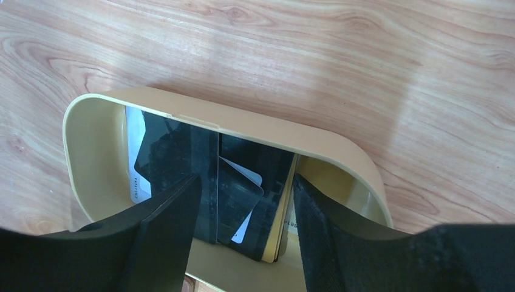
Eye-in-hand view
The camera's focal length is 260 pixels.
To be in line with the glossy black card at column 177, row 153, the fingertips should slide 4.3 centimeters left.
I need to move sideways to line up with the oval tan dish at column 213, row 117, and the move is 1.5 centimeters left.
